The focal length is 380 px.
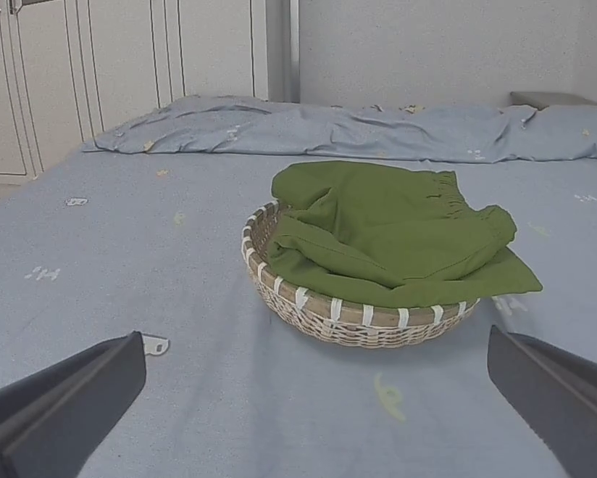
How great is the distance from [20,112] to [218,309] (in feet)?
5.642

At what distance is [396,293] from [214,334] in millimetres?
201

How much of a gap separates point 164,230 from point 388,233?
378 mm

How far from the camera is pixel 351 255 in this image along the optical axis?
1.119ft

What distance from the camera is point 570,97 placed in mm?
1539

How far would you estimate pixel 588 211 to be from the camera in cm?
59.8

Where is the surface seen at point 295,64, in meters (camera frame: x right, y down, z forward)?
(-0.022, -0.865, 1.737)

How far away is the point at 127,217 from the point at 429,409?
0.550 m

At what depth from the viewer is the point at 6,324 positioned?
39.5 centimetres

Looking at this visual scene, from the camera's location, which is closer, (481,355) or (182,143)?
(481,355)

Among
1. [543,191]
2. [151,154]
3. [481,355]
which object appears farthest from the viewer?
[151,154]

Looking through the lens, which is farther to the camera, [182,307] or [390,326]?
[182,307]

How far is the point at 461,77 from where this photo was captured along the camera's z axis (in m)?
1.700

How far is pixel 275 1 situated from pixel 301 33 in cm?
30.7

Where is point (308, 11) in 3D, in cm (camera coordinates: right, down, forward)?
(4.0, -109.3, 160.5)

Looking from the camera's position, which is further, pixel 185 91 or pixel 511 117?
pixel 185 91

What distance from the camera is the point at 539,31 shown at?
5.001 ft

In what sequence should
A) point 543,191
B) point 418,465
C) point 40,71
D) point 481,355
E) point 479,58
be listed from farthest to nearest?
point 479,58
point 40,71
point 543,191
point 481,355
point 418,465

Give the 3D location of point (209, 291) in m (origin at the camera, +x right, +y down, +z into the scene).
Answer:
(-0.110, 0.067, 0.471)

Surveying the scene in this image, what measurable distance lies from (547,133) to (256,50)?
3.356 feet

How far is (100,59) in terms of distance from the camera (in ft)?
4.318

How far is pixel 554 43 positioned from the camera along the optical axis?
1545 mm

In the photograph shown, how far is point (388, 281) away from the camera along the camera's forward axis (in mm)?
337
